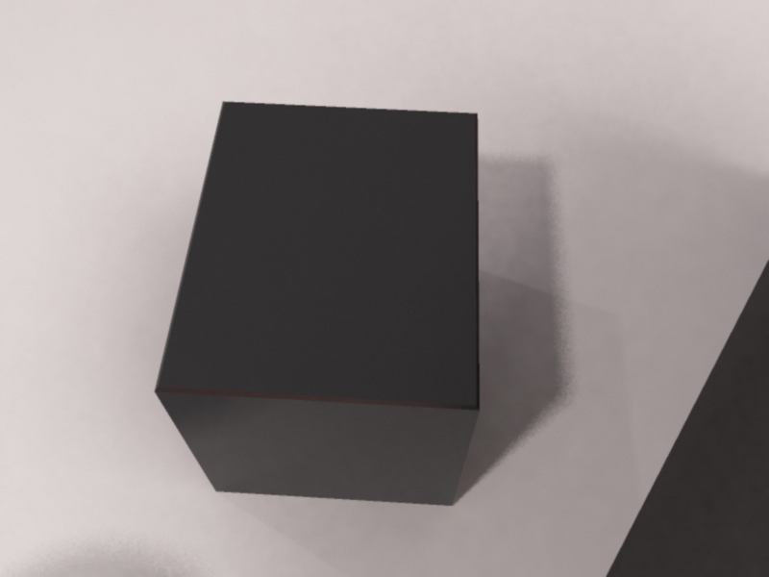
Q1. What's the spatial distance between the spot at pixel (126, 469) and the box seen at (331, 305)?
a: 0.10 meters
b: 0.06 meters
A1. a

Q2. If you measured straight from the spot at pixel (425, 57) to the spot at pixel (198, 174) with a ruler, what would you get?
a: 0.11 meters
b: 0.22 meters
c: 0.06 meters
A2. a

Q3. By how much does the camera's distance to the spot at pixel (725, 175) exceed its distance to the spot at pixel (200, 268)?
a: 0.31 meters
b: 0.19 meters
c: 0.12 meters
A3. c

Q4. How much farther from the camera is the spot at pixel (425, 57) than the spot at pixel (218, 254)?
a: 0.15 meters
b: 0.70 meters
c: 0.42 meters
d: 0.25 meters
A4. a

